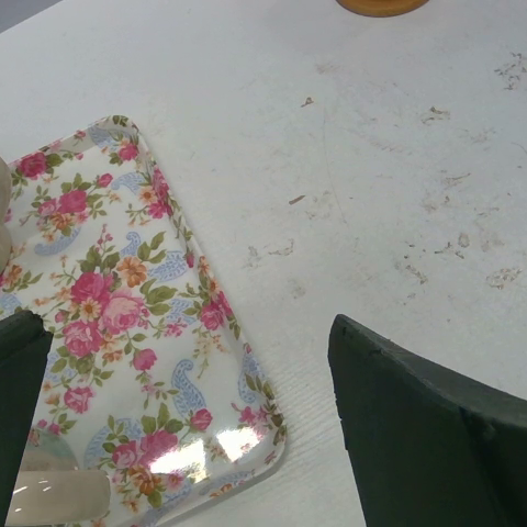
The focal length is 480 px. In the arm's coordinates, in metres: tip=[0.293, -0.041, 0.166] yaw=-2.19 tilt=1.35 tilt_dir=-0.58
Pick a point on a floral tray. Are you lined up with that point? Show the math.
Floral tray: at (158, 405)
Where the gripper would land if it went straight down: (241, 411)
Error right in the image ≈ -0.052 m
Error up in the image ≈ 0.004 m
Image right, in the arm's axes = (cos(yaw), sin(yaw)) = (cos(-2.19), sin(-2.19)) = (-0.580, -0.814)
Image up, in the arm's axes = (-sin(yaw), cos(yaw)) = (0.814, -0.580)
Move = error right × image right + error up × image up = -0.052 × (-0.580, -0.814) + 0.004 × (0.814, -0.580) = (0.033, 0.040) m
Goal = tip + move = (0.293, -0.041) + (0.033, 0.040) = (0.326, -0.001) m
Length of the move = √(0.033² + 0.040²) = 0.052 m
Lined up (within 0.02 m)? 0.052 ≥ 0.02, so no
